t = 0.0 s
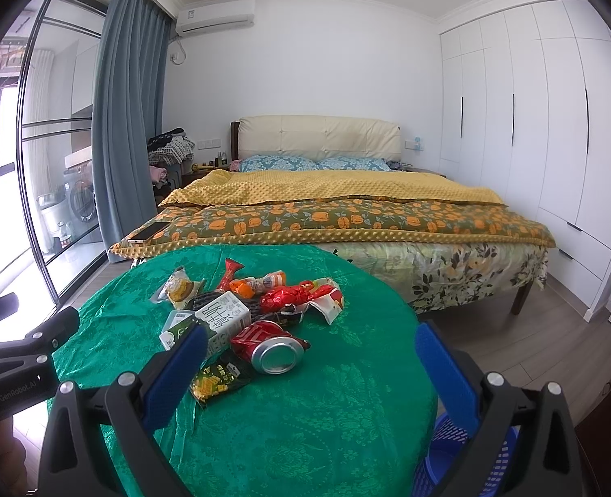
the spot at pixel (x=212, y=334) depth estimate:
276 millimetres
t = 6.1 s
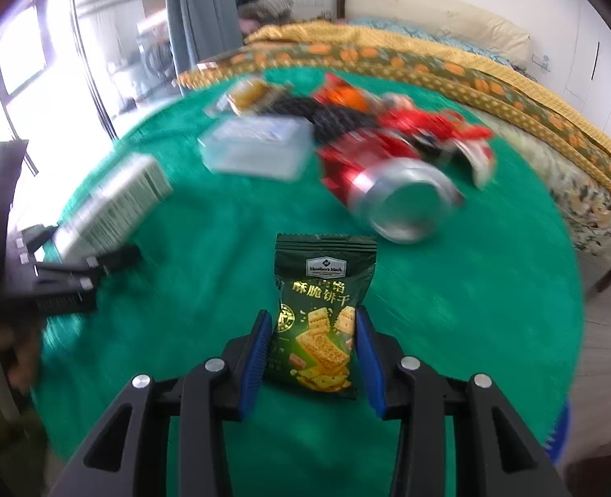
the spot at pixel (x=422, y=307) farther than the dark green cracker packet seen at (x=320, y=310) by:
23 millimetres
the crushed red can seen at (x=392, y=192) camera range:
126 millimetres
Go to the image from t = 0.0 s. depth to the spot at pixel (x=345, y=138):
2290 millimetres
